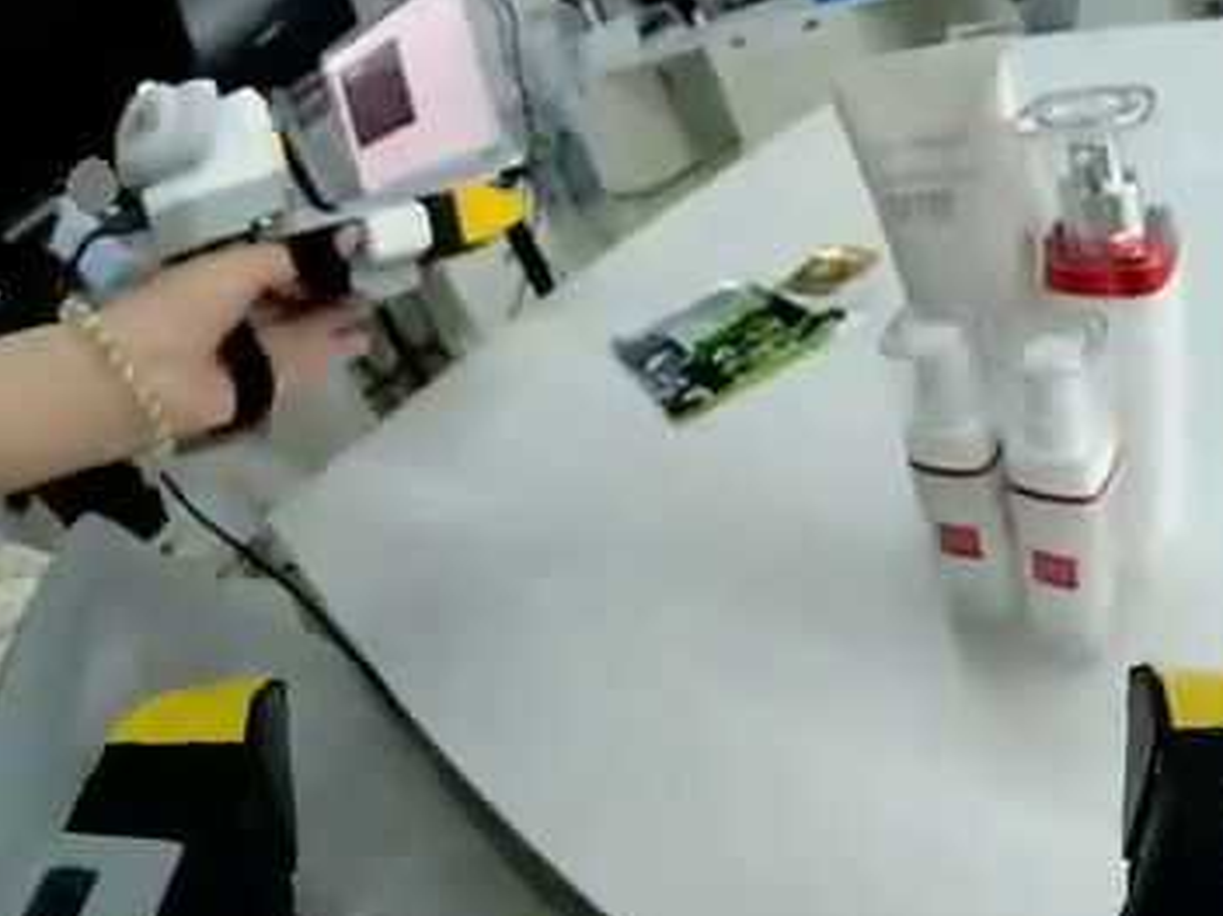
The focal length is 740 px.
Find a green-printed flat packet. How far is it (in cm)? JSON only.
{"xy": [729, 343], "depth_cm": 50.6}
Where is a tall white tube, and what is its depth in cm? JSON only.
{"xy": [932, 189], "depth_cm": 21.2}
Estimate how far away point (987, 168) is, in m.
0.20
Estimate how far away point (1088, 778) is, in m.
0.18
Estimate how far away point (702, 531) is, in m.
0.35
